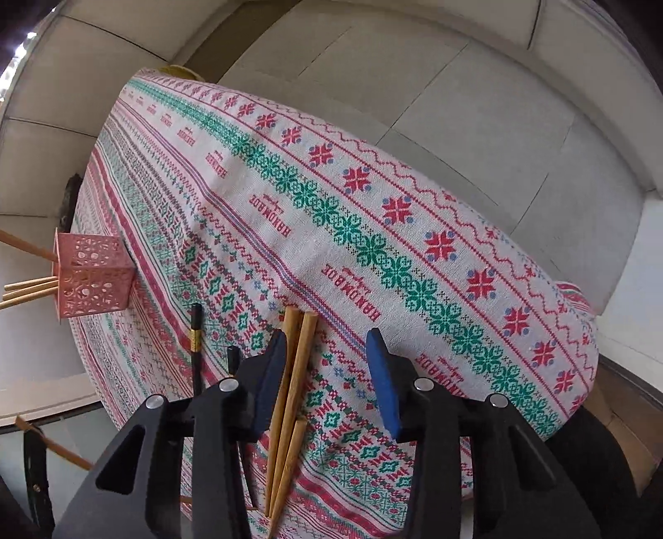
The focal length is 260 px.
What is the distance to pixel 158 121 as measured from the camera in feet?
0.728

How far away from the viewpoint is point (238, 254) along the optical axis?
0.555 feet

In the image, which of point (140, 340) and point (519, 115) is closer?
point (140, 340)

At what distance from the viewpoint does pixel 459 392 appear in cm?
11.6

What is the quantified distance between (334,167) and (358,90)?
0.460 m

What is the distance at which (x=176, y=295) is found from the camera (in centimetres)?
19.4

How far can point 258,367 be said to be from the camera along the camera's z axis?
0.085 m

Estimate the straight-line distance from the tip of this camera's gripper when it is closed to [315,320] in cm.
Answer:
2.3

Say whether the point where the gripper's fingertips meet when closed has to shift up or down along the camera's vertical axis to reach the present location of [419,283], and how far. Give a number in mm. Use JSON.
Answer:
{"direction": "up", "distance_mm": 32}

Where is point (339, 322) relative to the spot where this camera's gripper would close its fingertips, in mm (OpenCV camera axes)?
(6, -9, 14)

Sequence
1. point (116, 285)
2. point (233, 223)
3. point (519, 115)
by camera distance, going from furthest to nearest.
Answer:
point (519, 115)
point (116, 285)
point (233, 223)

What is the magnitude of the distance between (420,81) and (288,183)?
0.479 m

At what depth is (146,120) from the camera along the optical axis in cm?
23.8

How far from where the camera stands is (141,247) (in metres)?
0.226

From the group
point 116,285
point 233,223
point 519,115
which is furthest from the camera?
point 519,115

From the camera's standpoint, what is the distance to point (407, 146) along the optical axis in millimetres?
419

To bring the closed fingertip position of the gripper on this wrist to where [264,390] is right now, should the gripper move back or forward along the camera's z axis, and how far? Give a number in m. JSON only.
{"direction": "back", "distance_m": 0.051}

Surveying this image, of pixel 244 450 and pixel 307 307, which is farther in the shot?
pixel 244 450

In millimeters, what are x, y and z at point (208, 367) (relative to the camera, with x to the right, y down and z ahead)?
(-98, 78, 187)

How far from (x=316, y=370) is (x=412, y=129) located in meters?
0.459

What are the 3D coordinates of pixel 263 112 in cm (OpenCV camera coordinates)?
(-4.7, -12.2, 16.0)

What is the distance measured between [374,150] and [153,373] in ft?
1.013

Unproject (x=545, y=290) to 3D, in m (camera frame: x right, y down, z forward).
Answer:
(0.116, 0.008, 0.099)

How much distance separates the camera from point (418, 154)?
41.4 cm

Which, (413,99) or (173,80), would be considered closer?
(173,80)

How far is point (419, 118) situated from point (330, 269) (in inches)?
17.22

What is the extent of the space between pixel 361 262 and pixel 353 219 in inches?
0.94
